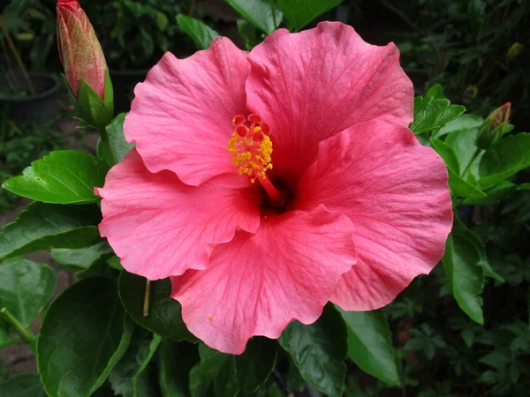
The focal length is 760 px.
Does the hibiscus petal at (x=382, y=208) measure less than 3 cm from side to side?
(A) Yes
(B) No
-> B
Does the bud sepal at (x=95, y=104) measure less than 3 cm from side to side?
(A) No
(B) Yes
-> B
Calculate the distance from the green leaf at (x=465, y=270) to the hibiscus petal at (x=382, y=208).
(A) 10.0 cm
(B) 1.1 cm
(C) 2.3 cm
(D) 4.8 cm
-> A
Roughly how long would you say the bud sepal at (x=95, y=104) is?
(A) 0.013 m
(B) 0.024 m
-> B
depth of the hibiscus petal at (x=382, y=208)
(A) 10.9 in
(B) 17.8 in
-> A
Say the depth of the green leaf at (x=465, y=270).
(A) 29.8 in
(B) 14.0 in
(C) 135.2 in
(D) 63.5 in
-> B
